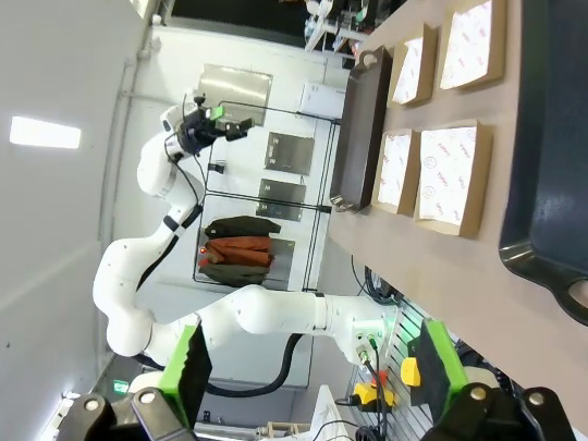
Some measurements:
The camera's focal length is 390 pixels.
sensor-to-spot at column 389, row 66 distance: 2.7 feet.
distance from camera to the spot at column 270, row 121: 14.3 feet.
direct distance the spot at column 529, row 107–the spot at column 240, row 379: 14.4 feet.
depth reading for the spot at column 529, row 107: 1.1 feet.
line length the spot at column 285, row 5 to the spot at column 389, row 66: 13.9 feet.
